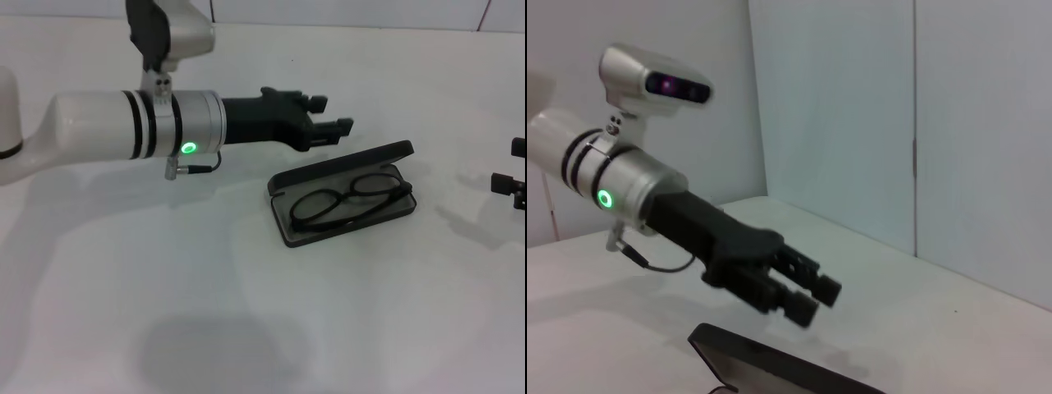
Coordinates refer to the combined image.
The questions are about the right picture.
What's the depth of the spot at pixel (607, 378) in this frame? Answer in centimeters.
41.9 centimeters
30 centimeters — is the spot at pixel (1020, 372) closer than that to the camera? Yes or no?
no
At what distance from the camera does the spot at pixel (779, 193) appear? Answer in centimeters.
85.5 centimeters
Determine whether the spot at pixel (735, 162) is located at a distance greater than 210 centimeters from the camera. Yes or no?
no
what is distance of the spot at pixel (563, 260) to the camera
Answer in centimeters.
65.3 centimeters
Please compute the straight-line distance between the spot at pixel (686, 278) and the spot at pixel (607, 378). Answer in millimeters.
170 millimeters
